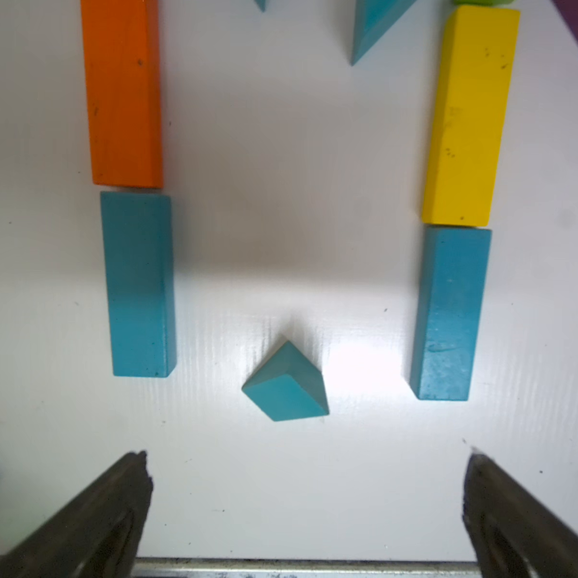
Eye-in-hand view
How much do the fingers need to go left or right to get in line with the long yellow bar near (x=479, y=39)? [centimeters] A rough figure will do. right 8 centimeters
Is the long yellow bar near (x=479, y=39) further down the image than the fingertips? no
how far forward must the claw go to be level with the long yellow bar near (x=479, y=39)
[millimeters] approx. 116 millimeters
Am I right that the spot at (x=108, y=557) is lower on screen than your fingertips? yes
